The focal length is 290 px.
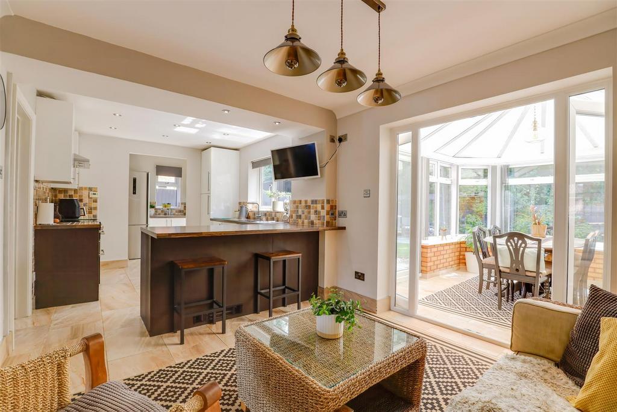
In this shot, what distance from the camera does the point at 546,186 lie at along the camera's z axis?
403 centimetres

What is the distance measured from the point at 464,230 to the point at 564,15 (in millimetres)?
3744

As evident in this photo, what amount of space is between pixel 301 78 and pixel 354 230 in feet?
6.13

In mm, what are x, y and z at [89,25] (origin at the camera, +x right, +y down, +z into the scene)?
(-1590, -1308, 2137)

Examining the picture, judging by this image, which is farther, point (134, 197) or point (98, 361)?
point (134, 197)

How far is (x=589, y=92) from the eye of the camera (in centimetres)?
221

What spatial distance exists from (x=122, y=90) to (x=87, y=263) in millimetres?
2276

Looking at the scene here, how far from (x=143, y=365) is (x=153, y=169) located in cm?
522

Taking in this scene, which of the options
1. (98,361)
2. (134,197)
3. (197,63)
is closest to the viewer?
(98,361)

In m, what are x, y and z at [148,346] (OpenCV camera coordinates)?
(-1.37, 1.20, 2.52)

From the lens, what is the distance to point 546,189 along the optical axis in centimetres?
399

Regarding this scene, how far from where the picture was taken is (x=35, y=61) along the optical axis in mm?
2111

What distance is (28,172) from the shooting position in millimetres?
2930

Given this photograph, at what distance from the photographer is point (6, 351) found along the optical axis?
228 cm

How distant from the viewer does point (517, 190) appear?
449 centimetres

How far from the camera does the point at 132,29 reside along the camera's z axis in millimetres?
2176

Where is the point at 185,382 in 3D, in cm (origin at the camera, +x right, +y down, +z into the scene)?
(-84, 121, 202)

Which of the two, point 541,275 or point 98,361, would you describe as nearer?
point 98,361

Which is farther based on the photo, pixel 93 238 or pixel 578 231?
pixel 93 238

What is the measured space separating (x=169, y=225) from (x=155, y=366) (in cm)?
505

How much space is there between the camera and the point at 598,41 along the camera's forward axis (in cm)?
200

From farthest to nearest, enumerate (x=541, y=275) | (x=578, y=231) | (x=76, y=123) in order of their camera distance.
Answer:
(x=76, y=123) → (x=541, y=275) → (x=578, y=231)

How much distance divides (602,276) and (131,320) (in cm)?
413
